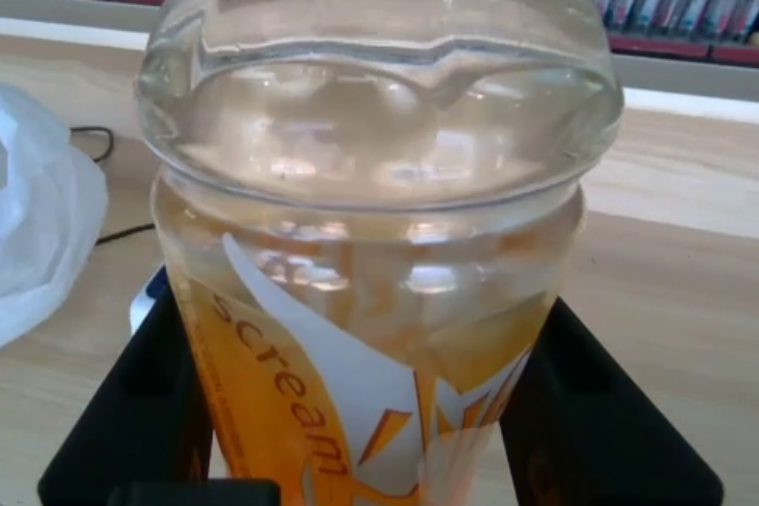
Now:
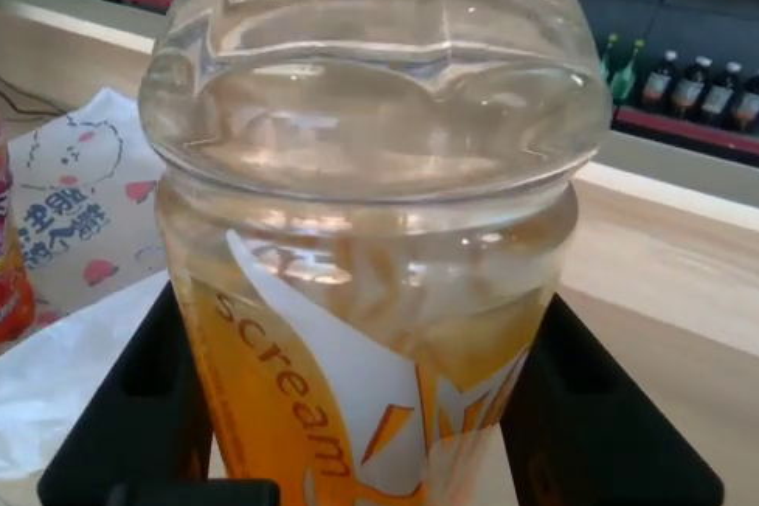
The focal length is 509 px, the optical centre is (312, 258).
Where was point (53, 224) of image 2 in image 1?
out of view
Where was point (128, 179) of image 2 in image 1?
out of view
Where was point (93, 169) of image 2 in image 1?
out of view
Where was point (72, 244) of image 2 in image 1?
out of view
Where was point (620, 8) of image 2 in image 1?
out of view
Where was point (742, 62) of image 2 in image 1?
out of view
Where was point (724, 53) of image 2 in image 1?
out of view
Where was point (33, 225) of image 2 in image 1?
out of view
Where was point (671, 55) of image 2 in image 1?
out of view
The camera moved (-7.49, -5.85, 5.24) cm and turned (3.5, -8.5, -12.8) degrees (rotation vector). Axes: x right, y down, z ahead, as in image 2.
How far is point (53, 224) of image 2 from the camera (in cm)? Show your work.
Same point in image 1: out of view, so can't triangulate
Depth by eye ≈ 45.0 cm
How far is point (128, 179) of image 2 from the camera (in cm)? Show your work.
Same point in image 1: out of view, so can't triangulate
Depth by eye ≈ 45.1 cm
